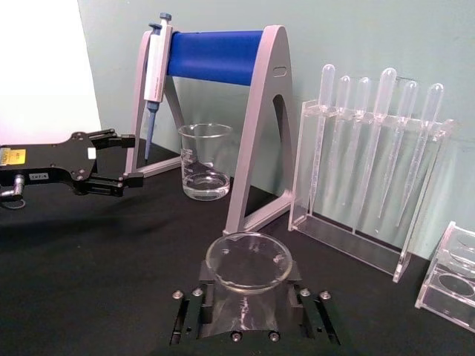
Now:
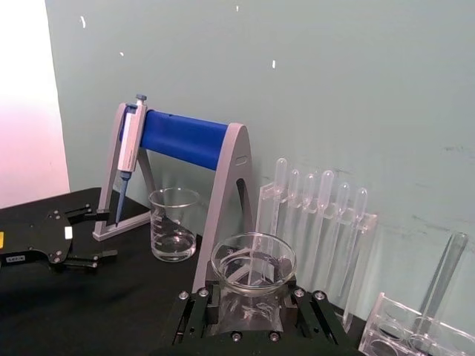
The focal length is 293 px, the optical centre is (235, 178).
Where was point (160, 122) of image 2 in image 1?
[188, 42]
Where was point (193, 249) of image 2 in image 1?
[226, 190]
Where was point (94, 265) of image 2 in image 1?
[119, 185]
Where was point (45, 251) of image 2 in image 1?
[68, 169]
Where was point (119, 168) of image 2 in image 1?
[146, 98]
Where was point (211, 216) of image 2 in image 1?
[247, 138]
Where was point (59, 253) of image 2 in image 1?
[81, 171]
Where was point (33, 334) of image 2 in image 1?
[66, 259]
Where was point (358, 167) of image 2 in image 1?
[426, 68]
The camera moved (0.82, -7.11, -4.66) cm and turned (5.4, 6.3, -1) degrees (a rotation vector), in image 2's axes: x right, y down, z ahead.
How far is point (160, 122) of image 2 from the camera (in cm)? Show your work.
Match in image 1: (188, 42)
Lens distortion: small
Without the rotation = (188, 42) rotated by (-5.4, -6.3, 1) degrees = (159, 71)
Parallax in y = 71 - 122 = -51 px
Pixels from centre = 71 - 178 = -107 px
Depth = (focal length * move down - pixels from centre * move ahead) / parallax = (293 * (-7.11) - (-107) * (-4.66)) / (-51) = (-2083.23 - 498.62) / (-51) = -2581.85 / (-51) = 50.6 cm
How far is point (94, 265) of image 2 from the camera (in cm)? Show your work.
Match in image 1: (119, 185)
Lens distortion: small
Without the rotation = (119, 185) rotated by (-5.4, -6.3, 1) degrees = (79, 211)
Parallax in y = 211 - 265 = -54 px
Pixels from centre = 211 - 178 = 33 px
Depth = (focal length * move down - pixels from centre * move ahead) / parallax = (293 * (-7.11) - 33 * (-4.66)) / (-54) = (-2083.23 - (-153.78)) / (-54) = -1929.45 / (-54) = 35.7 cm
